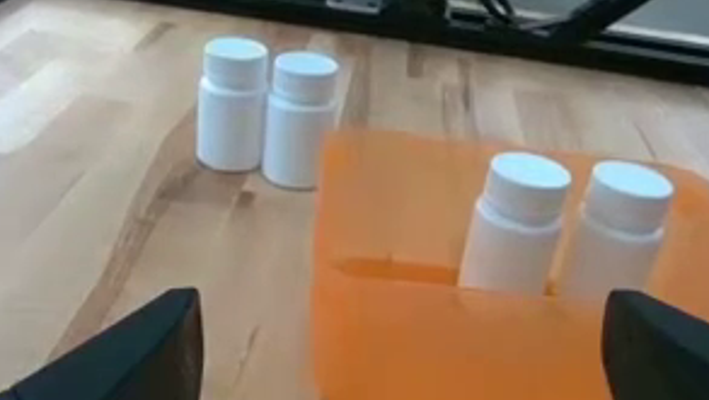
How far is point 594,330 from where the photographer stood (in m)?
0.280

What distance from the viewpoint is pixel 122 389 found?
7.5cm

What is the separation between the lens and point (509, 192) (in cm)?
33.9

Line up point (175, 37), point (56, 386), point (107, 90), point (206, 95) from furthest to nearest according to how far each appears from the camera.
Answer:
1. point (175, 37)
2. point (107, 90)
3. point (206, 95)
4. point (56, 386)

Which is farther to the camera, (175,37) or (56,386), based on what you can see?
(175,37)

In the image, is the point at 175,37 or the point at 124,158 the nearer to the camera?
the point at 124,158

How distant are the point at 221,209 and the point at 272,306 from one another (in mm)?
82

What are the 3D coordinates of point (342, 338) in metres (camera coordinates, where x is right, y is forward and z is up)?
(-0.005, 0.284, -0.050)

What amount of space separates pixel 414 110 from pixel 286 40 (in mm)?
159

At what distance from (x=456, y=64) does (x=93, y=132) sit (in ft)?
1.027

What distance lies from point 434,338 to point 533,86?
39.1 cm

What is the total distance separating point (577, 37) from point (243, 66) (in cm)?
39.1

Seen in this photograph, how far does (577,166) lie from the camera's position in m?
0.385

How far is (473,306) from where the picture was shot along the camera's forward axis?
27.5 centimetres

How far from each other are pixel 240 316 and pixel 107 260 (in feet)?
0.237

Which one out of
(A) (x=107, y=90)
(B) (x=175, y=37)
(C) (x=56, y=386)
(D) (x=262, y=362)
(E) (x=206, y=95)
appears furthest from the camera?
(B) (x=175, y=37)

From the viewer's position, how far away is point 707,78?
0.703 m

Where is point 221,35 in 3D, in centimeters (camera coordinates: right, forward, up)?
(-11.1, 64.3, 13.6)

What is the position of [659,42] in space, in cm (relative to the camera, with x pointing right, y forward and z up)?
(28.1, 72.6, 14.6)

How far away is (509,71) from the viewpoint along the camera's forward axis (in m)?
0.651

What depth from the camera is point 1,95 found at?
1.628 feet

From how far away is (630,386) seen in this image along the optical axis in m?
0.099

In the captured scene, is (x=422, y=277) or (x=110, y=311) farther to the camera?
(x=422, y=277)
